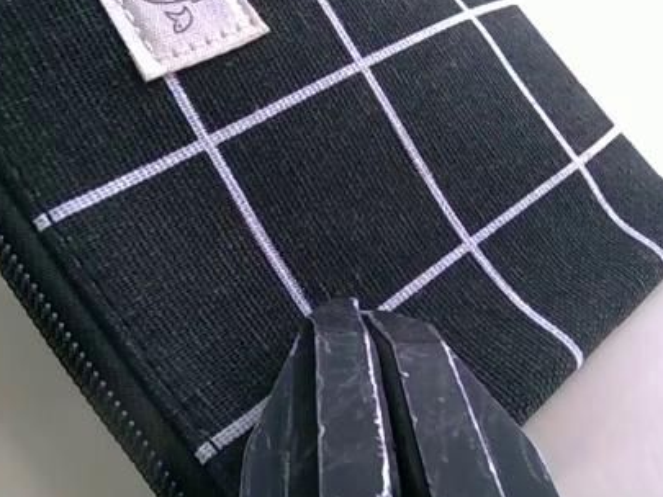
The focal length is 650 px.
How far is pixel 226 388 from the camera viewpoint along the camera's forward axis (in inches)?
3.58

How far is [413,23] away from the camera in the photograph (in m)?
0.13

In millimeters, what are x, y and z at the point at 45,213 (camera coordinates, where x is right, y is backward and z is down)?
(-39, -87, -5)

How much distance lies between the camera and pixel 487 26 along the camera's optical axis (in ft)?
0.47

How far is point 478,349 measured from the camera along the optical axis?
11.3cm

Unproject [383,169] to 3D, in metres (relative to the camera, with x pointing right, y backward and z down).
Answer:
(0.009, -0.118, -0.014)

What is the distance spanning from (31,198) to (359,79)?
0.06 metres

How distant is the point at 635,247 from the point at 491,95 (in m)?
0.04

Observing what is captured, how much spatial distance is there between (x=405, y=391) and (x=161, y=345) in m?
0.04

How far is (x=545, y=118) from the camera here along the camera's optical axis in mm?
142

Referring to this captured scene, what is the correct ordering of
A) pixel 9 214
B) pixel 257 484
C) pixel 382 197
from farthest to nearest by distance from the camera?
1. pixel 382 197
2. pixel 9 214
3. pixel 257 484

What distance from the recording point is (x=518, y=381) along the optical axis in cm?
11.5

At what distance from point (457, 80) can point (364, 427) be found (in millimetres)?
89

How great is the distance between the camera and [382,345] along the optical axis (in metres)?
0.08

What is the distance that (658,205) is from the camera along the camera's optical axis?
149 mm

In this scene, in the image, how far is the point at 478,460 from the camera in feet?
0.21

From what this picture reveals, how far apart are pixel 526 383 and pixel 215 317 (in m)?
0.06

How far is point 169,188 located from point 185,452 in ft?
0.13

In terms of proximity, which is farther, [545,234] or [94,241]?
[545,234]

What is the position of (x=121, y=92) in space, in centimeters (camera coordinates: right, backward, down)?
(-3.2, -9.8, -2.4)

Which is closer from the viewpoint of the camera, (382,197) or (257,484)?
(257,484)

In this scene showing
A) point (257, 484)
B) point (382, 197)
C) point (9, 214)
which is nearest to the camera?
point (257, 484)

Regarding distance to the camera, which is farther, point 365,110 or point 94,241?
point 365,110
